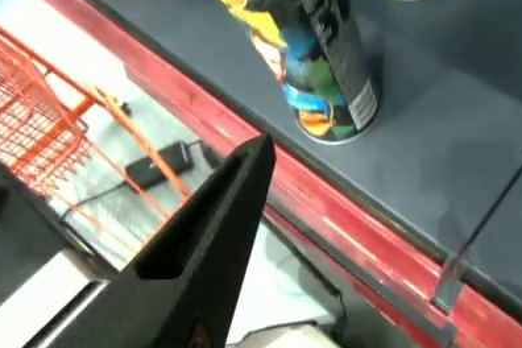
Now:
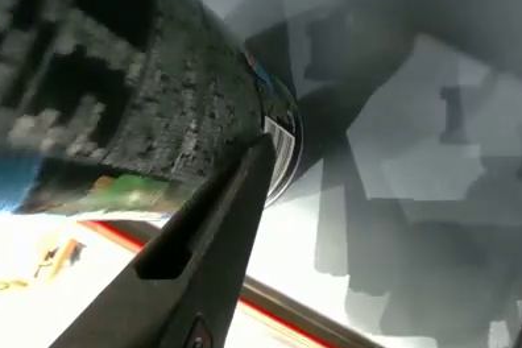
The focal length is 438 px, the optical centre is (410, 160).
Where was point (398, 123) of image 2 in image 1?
[432, 104]
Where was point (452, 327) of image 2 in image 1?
[442, 213]
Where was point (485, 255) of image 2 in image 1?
[469, 179]
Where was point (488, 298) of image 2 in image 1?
[466, 202]
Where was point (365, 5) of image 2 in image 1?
[426, 42]
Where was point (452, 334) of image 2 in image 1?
[441, 217]
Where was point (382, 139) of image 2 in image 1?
[422, 110]
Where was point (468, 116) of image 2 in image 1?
[474, 105]
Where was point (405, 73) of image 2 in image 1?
[441, 79]
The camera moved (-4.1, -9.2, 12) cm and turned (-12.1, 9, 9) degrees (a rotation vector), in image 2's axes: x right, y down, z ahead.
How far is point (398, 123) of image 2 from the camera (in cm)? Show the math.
Match in image 1: (432, 104)
Lens distortion: small
Corrected for the turn = (432, 104) rotated by (12.1, -9, -9) degrees = (345, 8)
Disparity in y = 8 - 123 = -115 px
Pixels from centre = 8 - 160 = -152 px
Depth = (focal length × move down - pixels from centre × move ahead) / disparity = (438 × (-9.2) - (-152) × 12) / (-115) = (-4029.6 - (-1824)) / (-115) = -2205.6 / (-115) = 19.2 cm
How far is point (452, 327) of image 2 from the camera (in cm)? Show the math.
Match in image 1: (442, 213)
Lens distortion: small
Corrected for the turn = (442, 213) rotated by (12.1, -9, -9) degrees = (374, 120)
Disparity in y = 120 - 327 = -207 px
Pixels from centre = 120 - 160 = -40 px
Depth = (focal length × move down - pixels from centre × move ahead) / disparity = (438 × (-9.2) - (-40) × 12) / (-207) = (-4029.6 - (-480)) / (-207) = -3549.6 / (-207) = 17.1 cm
